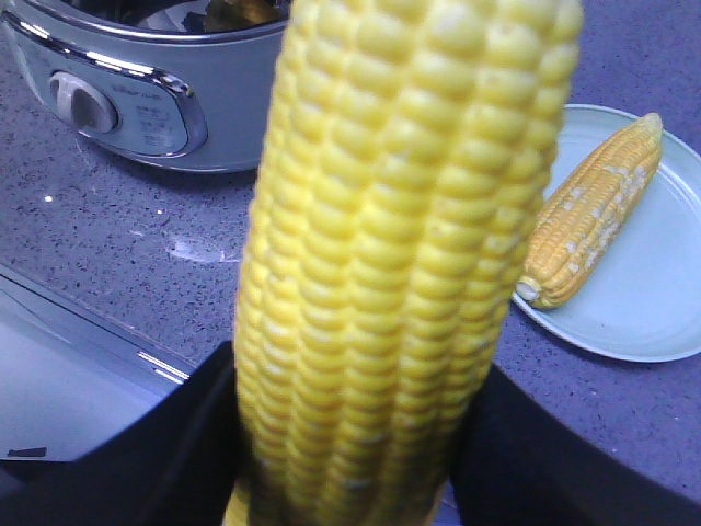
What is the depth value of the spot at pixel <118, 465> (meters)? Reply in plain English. The spot at pixel <118, 465> lies at roughly 0.070 meters from the camera.
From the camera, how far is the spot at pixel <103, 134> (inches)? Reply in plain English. The spot at pixel <103, 134> has a depth from the camera of 12.7 inches.
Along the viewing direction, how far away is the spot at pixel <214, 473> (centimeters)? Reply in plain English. The distance from the camera to the spot at pixel <214, 473> is 6.8 centimeters.
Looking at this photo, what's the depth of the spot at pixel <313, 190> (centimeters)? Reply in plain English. In camera coordinates, the spot at pixel <313, 190> has a depth of 7.8 centimeters.
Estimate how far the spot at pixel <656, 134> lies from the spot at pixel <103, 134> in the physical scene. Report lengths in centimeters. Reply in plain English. Taking depth into account, the spot at pixel <103, 134> and the spot at pixel <656, 134> are 36.9 centimeters apart.
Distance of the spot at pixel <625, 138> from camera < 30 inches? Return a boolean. true
